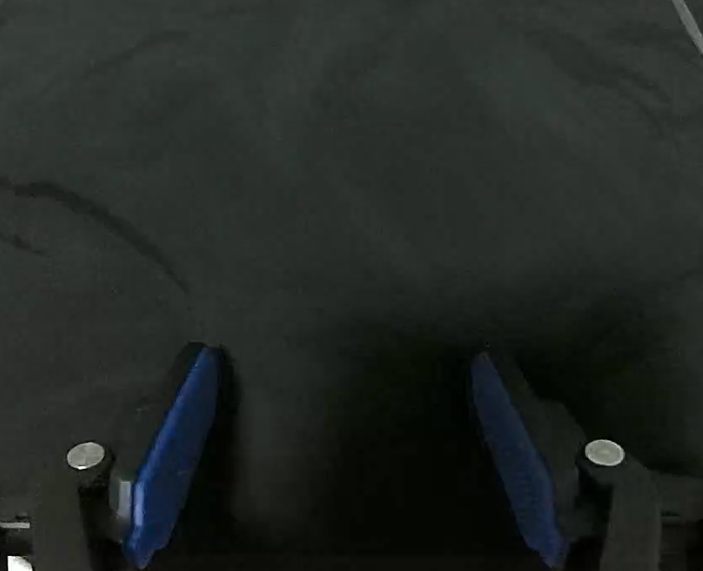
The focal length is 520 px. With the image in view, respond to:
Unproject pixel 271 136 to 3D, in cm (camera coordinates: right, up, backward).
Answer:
(-2.4, 4.4, -14.7)

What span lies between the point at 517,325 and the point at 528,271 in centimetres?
1.5

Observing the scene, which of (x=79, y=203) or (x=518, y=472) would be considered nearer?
(x=518, y=472)

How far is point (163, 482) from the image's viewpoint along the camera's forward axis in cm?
8.3

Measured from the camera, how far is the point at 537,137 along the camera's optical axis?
0.141 metres

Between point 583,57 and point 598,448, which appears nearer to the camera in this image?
point 598,448

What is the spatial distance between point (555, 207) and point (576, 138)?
2.5 cm

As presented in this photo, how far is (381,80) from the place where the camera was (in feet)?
0.488

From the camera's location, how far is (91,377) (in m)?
0.136

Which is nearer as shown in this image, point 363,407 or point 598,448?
point 598,448

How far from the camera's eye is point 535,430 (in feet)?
0.290

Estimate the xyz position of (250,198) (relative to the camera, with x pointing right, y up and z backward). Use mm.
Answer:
(-29, 24, -142)

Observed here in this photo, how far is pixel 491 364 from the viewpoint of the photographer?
10.8cm

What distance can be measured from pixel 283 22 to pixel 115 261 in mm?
98

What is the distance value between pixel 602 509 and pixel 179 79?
0.559ft

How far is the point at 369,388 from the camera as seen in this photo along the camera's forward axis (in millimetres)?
126

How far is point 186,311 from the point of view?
0.138 metres

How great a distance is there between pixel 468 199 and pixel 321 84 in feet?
0.191

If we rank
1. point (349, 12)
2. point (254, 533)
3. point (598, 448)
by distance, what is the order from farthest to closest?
point (349, 12) > point (254, 533) > point (598, 448)

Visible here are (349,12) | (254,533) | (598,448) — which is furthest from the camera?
(349,12)

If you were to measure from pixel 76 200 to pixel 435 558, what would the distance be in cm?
14.9

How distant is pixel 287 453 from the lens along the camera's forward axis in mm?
124

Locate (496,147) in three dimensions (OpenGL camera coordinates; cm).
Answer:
(4.2, 3.9, -14.1)
